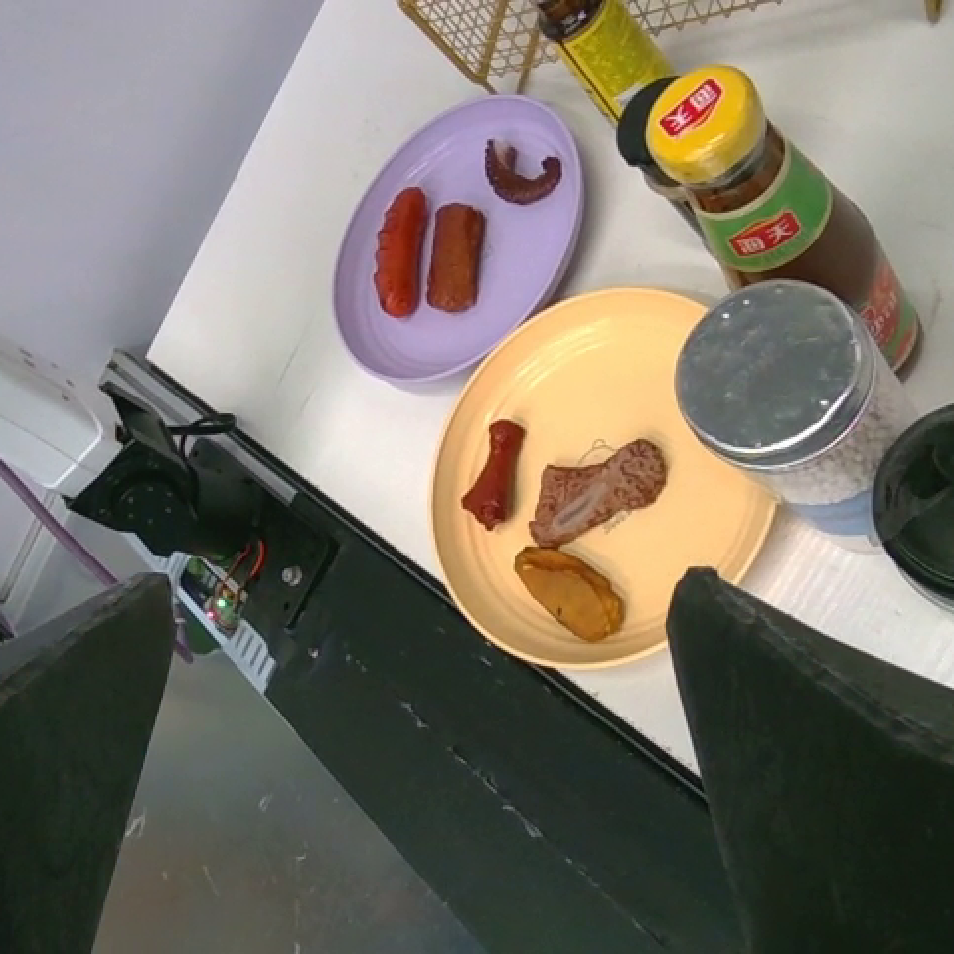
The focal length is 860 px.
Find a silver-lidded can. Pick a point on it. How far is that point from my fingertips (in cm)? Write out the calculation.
Where the fingertips would meet: pixel (421, 587), depth ≈ 14.9 cm
Silver-lidded can: pixel (788, 388), depth ≈ 25.4 cm
Ahead = object depth − fingertip depth = 25.4 − 14.9 = 10.5 cm
Right of the fingertips ≈ 10.8 cm
Down from the fingertips ≈ -4.6 cm
Total distance = √(ahead² + right² + down²) = √(10.5² + 10.8² + (-4.6)²) = 15.7 cm
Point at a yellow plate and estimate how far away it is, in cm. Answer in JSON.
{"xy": [577, 376], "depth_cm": 47.9}
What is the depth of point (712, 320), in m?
0.276
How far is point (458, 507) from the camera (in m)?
0.496
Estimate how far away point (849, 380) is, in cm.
24.3
